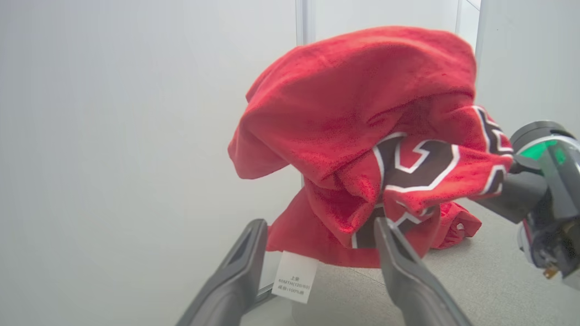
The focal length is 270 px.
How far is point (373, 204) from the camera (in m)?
0.133
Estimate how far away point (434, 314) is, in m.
0.062
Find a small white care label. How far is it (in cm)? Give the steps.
Position in the image: (295, 276)
Opposite edges: (289, 299), (302, 255)
Apparent size = sqrt((302 - 289)**2 + (299 - 255)**2) = 46 px
Physical size ~ 2.7 cm
Distance = focal length * physical size / apparent size = 270 * 2.7 / 46 = 15.8 cm
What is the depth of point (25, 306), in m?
0.464
